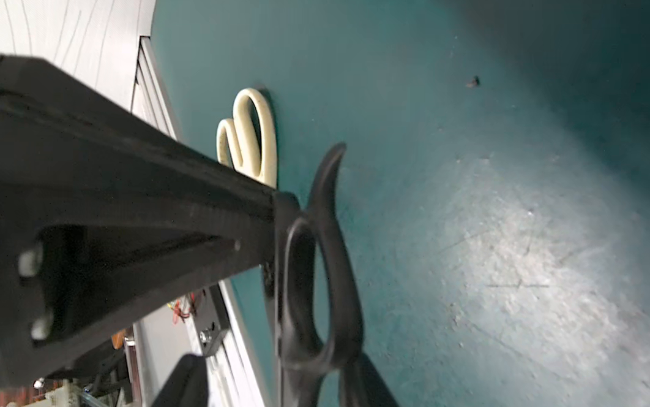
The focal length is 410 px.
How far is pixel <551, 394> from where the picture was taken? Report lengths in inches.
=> approximately 6.2 inches
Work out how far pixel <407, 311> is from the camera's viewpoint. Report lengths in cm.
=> approximately 20.1 centimetres
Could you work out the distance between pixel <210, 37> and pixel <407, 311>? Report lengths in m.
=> approximately 0.267 metres
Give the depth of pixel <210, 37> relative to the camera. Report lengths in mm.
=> approximately 342 millimetres
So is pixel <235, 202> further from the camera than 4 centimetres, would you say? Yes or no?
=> yes
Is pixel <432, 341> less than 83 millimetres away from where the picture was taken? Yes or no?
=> no
